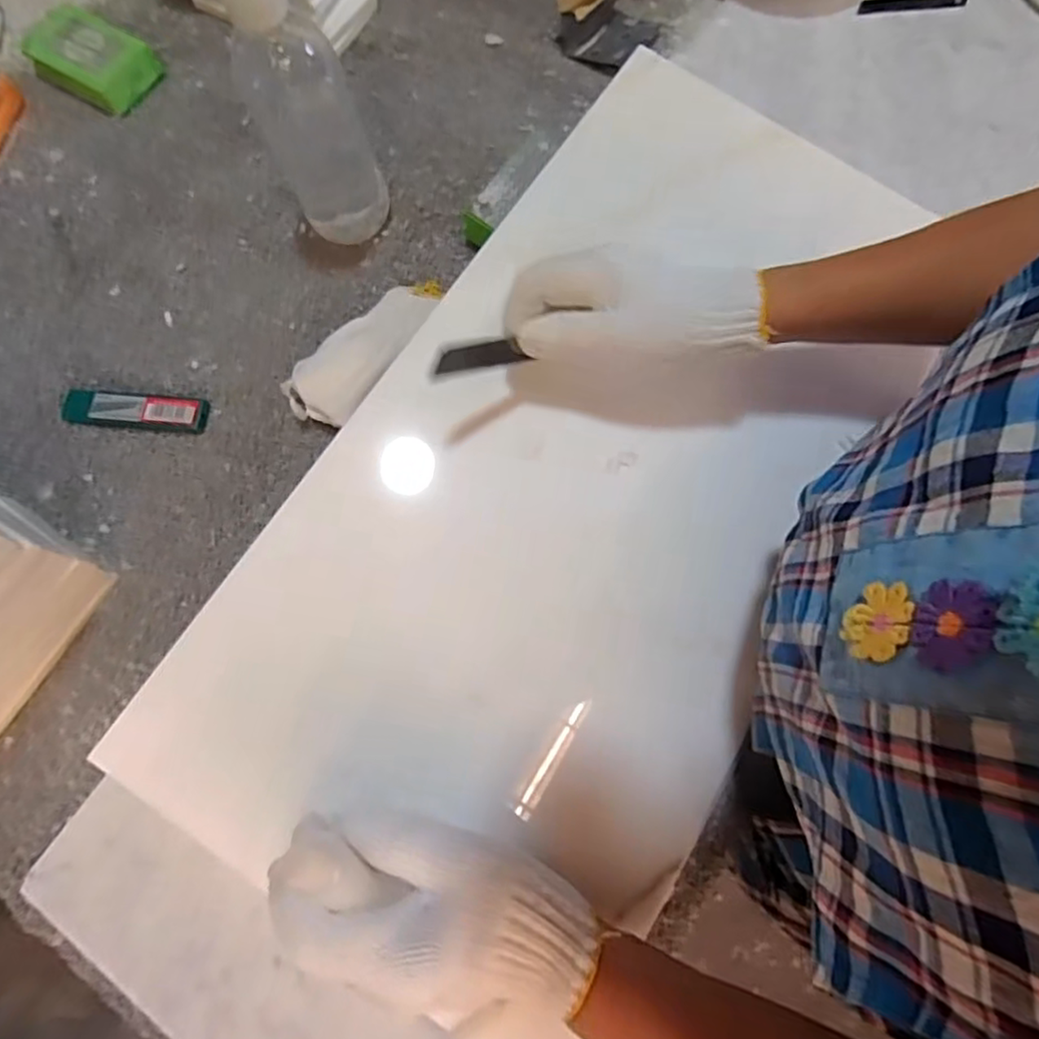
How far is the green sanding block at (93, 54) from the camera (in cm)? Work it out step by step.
Edges: (33, 26), (152, 92)
Real size ≈ 11.5 cm
Size in the image = sqrt((152 - 33)^2 + (92 - 26)^2) = 136 px
Focal length ≈ 650 px
Depth = focal length * real size / size in the image = 650 * 11.5 / 136 = 55.0 cm
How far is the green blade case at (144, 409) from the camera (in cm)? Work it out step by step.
Edges: (61, 406), (210, 415)
Real size ≈ 10.6 cm
Size in the image = sqrt((210 - 61)^2 + (415 - 406)^2) = 149 px
Depth = focal length * real size / size in the image = 650 * 10.6 / 149 = 46.2 cm
